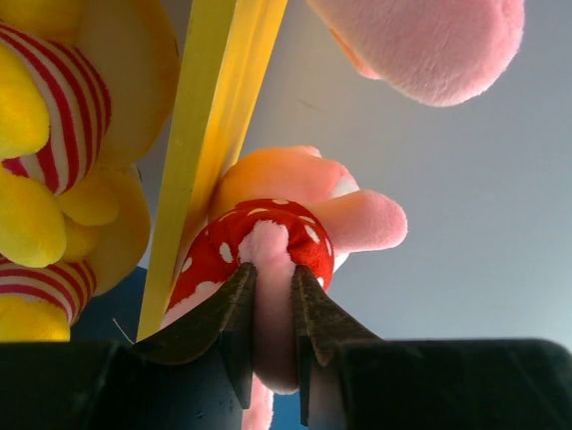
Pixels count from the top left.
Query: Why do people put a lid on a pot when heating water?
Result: A lid keeps the heat in, so the water boils sooner.
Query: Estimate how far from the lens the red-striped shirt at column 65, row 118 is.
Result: 0.166 m
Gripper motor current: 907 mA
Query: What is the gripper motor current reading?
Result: 907 mA
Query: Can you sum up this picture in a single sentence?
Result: A dark gripper is at a pink plush toy dressed in red with white spots, beside a yellow bar with yellow plush toys in striped clothes on the other side.
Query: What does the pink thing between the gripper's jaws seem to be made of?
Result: It seems to be made of soft, fuzzy plush fabric.
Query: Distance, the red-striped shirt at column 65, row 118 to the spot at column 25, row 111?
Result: 0.038 m
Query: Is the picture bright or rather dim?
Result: Rather dim and shadowy
